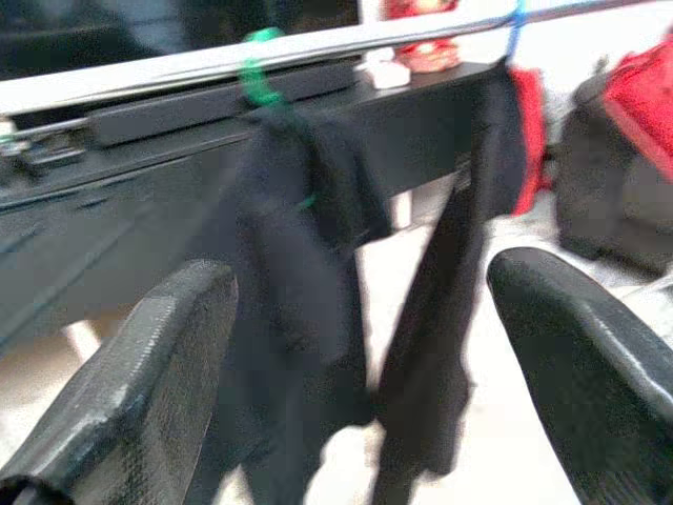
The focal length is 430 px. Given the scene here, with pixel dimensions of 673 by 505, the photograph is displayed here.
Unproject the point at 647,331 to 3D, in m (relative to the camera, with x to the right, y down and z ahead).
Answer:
(0.046, 0.012, 0.064)

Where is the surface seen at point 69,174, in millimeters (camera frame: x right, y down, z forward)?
(-559, -164, 875)

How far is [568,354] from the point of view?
0.072 meters

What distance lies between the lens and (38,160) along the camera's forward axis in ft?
2.887

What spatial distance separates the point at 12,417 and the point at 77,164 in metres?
0.575

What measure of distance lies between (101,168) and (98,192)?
5.0 centimetres

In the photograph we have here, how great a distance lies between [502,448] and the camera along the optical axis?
2.950 ft

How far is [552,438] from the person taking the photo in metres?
0.081

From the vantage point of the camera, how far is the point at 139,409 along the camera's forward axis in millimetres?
59

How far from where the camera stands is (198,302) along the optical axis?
0.252ft

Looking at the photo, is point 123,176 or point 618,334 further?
point 123,176

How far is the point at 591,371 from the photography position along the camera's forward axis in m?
0.067

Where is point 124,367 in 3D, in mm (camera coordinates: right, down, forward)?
(-30, 16, 60)

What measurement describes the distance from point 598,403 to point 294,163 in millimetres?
357

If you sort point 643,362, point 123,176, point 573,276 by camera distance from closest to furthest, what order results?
point 643,362
point 573,276
point 123,176

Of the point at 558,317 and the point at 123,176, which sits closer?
the point at 558,317

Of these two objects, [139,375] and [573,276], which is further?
[573,276]

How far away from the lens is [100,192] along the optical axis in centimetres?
90.3

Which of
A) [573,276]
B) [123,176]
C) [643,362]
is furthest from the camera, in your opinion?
[123,176]

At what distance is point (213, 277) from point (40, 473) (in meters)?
0.041

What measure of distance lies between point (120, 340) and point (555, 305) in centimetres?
7.3

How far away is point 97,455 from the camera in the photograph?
0.064 m
